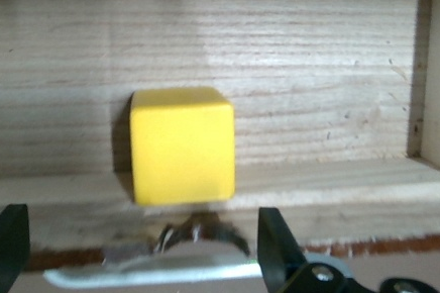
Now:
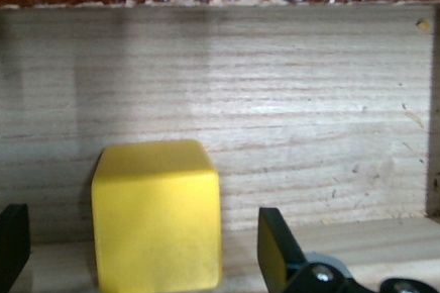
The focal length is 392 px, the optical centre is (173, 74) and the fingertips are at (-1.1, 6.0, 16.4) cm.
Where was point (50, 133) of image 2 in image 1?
[88, 79]
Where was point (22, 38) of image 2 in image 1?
out of view
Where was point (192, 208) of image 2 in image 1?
[211, 134]
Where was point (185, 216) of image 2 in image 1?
[206, 141]
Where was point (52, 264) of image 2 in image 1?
[91, 186]
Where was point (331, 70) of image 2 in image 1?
[328, 28]
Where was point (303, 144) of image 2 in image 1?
[303, 93]
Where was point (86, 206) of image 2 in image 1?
[117, 142]
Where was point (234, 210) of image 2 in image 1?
[243, 148]
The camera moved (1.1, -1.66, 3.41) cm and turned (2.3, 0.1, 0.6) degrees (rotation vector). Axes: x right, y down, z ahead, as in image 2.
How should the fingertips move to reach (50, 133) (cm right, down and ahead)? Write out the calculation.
Same point in image 1: (88, 79)
Lens distortion: small
With the camera's turn undone = (88, 79) rotated by (-2.3, -0.1, -0.6) degrees = (87, 96)
Parallax in x = 87 - 50 = 37 px
Pixels from centre = 87 - 173 = -86 px
Depth = (focal length * move right - pixels from centre * move ahead) / parallax = (392 * 1.1 - (-86) * 3.41) / 37 = (431.2 - (-293.26)) / 37 = 724.46 / 37 = 19.6 cm
Right of the camera = (x - centre x) * depth / focal length = (50 - 173) * 19.6 / 392 = -6.2 cm
Down from the camera = (y - centre y) * depth / focal length = (133 - 74) * 19.6 / 392 = 3.0 cm
From the fingertips = (right, down, depth) - fingertips = (-6.2, 3.0, 19.6) - (-1.1, 6.0, 16.4) = (-5.1, -3.0, 3.2) cm
Would the fingertips close on that exact spot? no
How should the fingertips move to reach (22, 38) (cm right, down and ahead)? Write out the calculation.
Same point in image 1: out of view, so can't triangulate
Estimated depth: about 18.9 cm
Right of the camera = (x - centre x) * depth / focal length = (22 - 173) * 18.9 / 392 = -7.3 cm
Down from the camera = (y - centre y) * depth / focal length = (38 - 74) * 18.9 / 392 = -1.7 cm
From the fingertips = (right, down, depth) - fingertips = (-7.3, -1.7, 18.9) - (-1.1, 6.0, 16.4) = (-6.2, -7.7, 2.5) cm
Would the fingertips close on that exact spot? no
